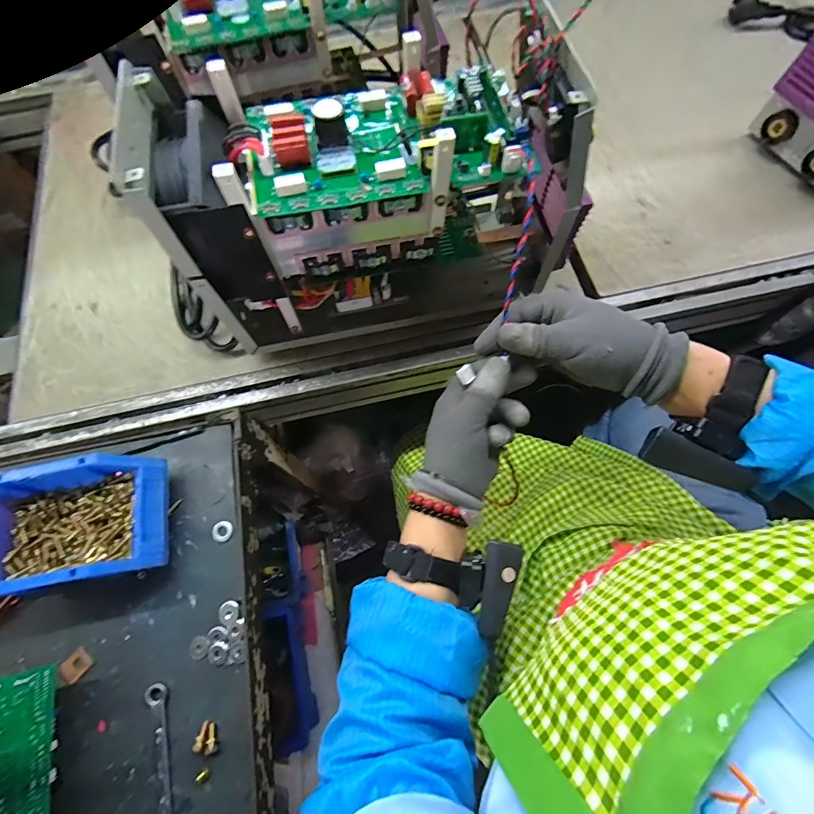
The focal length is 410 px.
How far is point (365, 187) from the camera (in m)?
0.34
